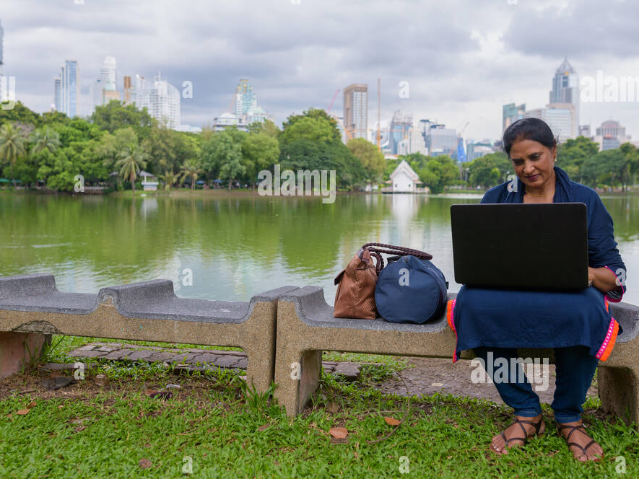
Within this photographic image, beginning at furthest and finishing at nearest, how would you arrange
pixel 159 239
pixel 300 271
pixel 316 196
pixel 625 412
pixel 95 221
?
pixel 316 196 → pixel 95 221 → pixel 159 239 → pixel 300 271 → pixel 625 412

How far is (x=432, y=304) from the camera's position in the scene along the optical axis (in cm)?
326

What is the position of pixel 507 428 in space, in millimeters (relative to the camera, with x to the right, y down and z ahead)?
(1009, 1014, 3177)

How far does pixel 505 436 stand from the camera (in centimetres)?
309

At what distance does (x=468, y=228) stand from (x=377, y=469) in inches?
49.6

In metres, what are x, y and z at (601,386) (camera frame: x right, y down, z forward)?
(1.75, 0.91, 3.68)

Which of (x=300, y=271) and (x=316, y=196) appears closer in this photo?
(x=300, y=271)

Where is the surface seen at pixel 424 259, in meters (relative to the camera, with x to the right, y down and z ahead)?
(0.63, 0.12, 3.49)

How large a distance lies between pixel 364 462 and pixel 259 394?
0.83m

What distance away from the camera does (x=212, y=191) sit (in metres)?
64.0

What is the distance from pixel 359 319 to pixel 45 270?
10636 millimetres

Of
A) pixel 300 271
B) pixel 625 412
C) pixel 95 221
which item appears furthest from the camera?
pixel 95 221

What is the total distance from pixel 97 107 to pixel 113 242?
62.8m

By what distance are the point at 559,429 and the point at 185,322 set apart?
7.12ft

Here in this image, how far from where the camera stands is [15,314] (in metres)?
3.69

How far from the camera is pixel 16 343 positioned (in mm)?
4173

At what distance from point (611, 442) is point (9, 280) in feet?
12.6

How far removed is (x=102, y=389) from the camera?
3.96m

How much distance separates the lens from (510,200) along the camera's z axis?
328 centimetres

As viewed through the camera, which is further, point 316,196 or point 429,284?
point 316,196

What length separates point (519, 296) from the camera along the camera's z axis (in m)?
2.92

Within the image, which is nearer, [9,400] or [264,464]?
[264,464]

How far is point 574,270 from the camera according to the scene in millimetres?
2817
